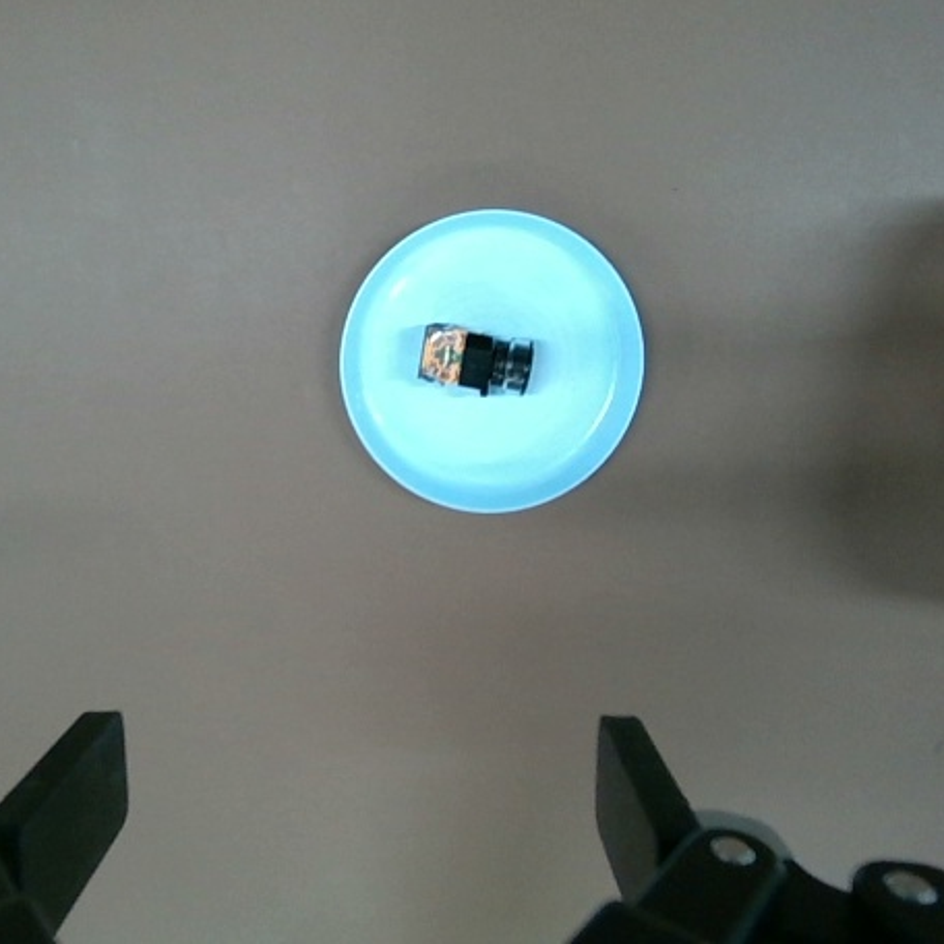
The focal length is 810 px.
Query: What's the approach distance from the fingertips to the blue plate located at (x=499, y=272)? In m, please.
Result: Roughly 0.342 m
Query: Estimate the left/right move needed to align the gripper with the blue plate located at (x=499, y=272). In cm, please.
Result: 6.3 cm right
